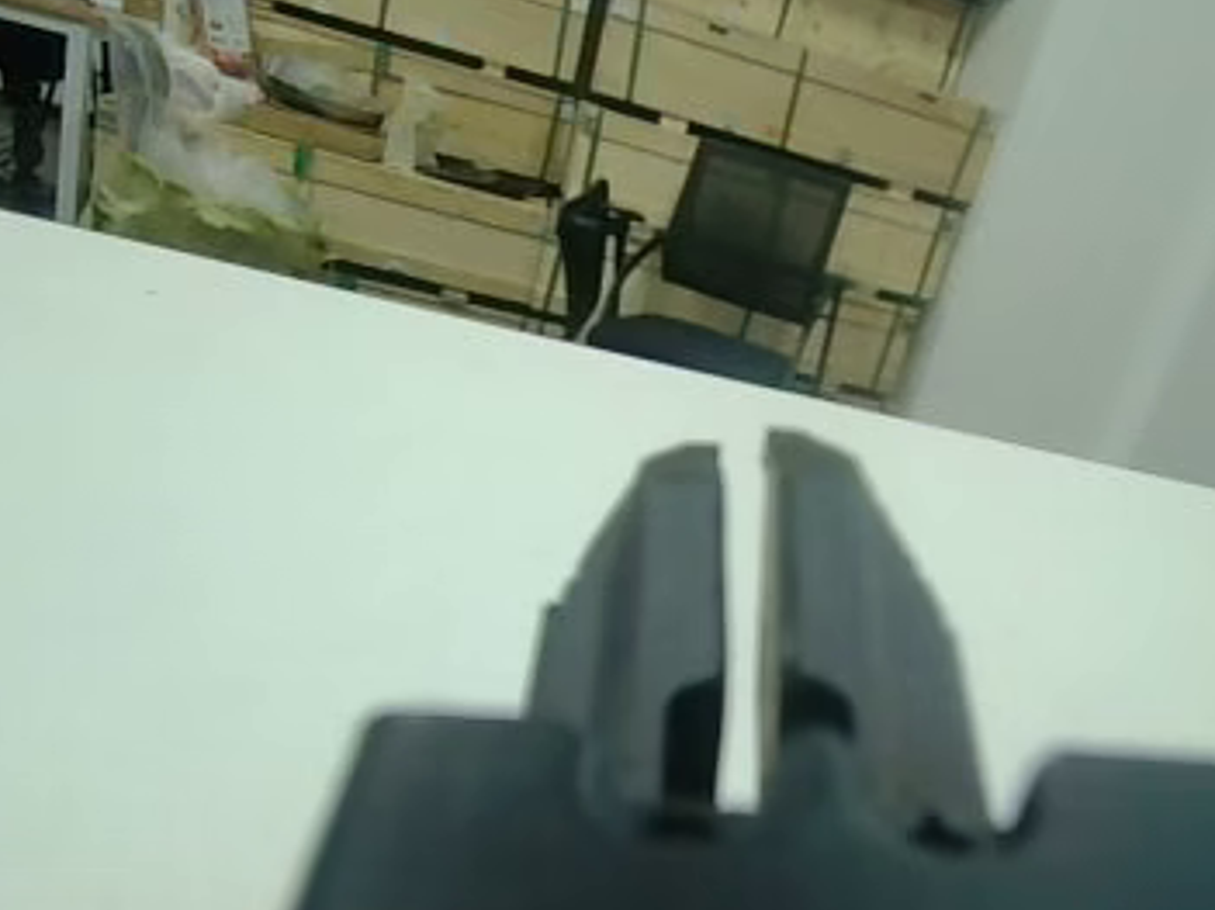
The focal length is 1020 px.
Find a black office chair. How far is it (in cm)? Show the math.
Pixel: (739, 257)
Endpoints: (559, 236), (830, 275)
Apparent span = sqrt((830 - 559)**2 + (275 - 236)**2) = 274 px
True span ~ 61.9 cm
Depth = focal length * true span / apparent span = 1020 * 61.9 / 274 = 230.4 cm
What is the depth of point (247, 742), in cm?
23.2
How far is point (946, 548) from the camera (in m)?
0.487
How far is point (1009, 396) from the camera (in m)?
2.699
